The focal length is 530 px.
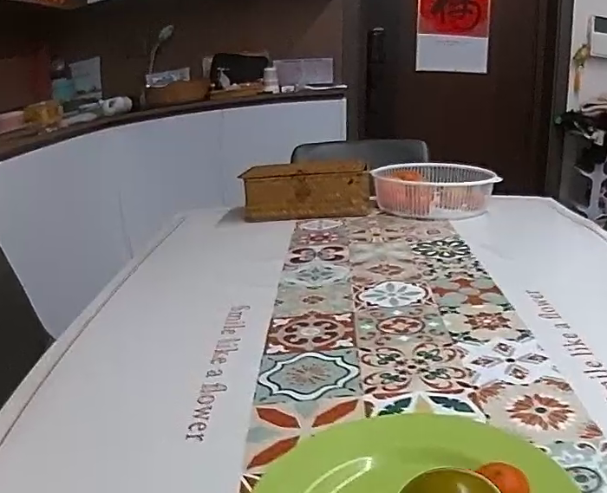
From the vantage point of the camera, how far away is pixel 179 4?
209.9 centimetres

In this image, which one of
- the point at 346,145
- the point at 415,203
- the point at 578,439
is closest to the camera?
the point at 578,439

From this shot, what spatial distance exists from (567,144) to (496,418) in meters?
2.149

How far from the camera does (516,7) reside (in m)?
2.211

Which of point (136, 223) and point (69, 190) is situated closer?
point (69, 190)

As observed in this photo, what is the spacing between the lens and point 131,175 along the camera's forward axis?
2.042 m

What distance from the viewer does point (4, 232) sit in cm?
122.1

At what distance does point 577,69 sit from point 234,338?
2173 mm

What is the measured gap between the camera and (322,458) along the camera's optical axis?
13.87 inches

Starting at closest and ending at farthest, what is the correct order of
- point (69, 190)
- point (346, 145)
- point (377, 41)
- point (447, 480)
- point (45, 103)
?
point (447, 480)
point (346, 145)
point (69, 190)
point (45, 103)
point (377, 41)

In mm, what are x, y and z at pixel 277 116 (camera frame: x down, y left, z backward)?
(-490, 117, -1981)

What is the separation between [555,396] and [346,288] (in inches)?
13.30

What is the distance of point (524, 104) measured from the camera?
7.662 ft

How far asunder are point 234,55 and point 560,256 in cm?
173.8

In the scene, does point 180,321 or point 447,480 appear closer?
point 447,480

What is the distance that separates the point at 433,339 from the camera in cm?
54.5

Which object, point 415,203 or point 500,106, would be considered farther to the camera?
point 500,106

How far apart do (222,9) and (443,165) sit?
1.407 m

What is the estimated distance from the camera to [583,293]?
0.635 metres

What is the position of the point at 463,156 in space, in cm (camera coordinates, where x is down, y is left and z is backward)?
(-44.4, -72.8, -243.1)

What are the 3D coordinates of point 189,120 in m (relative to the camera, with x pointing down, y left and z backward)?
(-0.489, 0.450, -1.990)

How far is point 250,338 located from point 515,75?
2.193 m

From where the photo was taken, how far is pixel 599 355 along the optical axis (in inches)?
18.84
